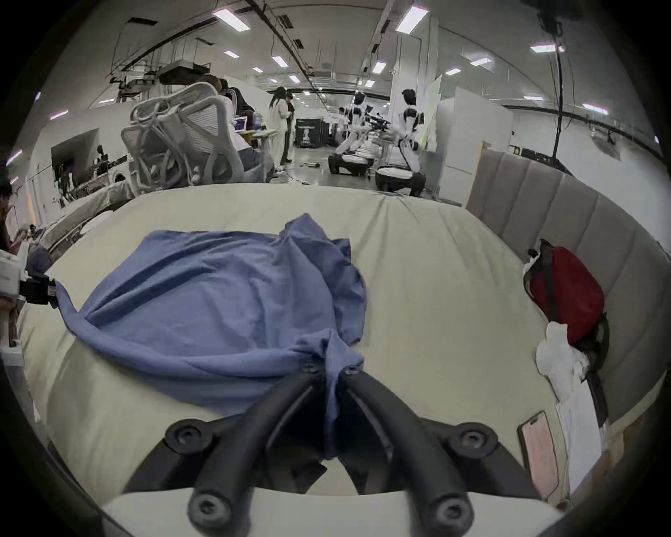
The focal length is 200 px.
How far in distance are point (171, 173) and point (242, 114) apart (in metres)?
0.950

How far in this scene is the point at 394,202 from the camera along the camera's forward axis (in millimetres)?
757

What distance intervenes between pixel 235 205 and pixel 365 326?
23.80 inches

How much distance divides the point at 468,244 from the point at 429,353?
1.428ft

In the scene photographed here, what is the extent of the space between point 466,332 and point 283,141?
380.5 centimetres

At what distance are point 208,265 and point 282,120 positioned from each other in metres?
3.484

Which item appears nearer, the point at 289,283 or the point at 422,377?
the point at 422,377

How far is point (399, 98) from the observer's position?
3.752 meters

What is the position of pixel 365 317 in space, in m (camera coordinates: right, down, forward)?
(0.046, 0.074, 0.291)

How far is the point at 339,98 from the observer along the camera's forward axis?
5.259 m

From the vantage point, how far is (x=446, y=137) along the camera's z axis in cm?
215.5

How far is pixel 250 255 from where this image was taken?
0.374 metres

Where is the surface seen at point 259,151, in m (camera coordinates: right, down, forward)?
(-0.523, -0.807, 1.156)

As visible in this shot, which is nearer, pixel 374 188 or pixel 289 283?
pixel 289 283

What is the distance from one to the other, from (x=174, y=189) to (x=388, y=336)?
125.8cm

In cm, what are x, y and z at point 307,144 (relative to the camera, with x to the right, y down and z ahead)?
(-100.1, -441.6, 618.6)

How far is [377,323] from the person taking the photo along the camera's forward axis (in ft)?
0.932

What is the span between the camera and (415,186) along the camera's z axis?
2.394 meters

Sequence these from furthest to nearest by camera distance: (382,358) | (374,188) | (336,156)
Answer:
(336,156), (374,188), (382,358)

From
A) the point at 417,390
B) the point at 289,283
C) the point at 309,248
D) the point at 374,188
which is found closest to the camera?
the point at 417,390

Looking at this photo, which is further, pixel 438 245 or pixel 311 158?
pixel 311 158

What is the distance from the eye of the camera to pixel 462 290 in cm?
35.8

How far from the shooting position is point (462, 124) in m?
1.844
